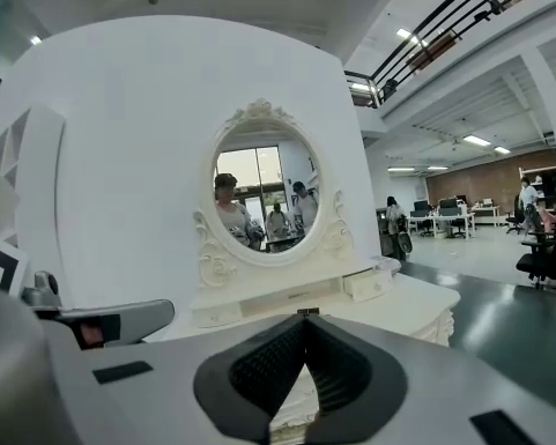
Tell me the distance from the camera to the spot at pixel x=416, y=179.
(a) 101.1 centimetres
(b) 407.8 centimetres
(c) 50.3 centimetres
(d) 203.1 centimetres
(b)

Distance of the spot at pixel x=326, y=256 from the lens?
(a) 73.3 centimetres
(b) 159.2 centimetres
(a)

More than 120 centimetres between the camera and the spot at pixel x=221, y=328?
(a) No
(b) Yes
(a)

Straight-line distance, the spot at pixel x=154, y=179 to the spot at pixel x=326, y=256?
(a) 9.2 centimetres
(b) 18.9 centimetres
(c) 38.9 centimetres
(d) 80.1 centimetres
(d)

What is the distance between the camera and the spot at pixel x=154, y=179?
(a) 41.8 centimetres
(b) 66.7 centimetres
(b)

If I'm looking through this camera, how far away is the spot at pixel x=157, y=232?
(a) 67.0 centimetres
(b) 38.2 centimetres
(a)

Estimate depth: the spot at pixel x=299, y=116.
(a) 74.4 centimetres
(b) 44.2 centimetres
(a)

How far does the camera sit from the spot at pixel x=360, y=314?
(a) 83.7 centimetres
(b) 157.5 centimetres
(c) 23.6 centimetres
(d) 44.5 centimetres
(d)

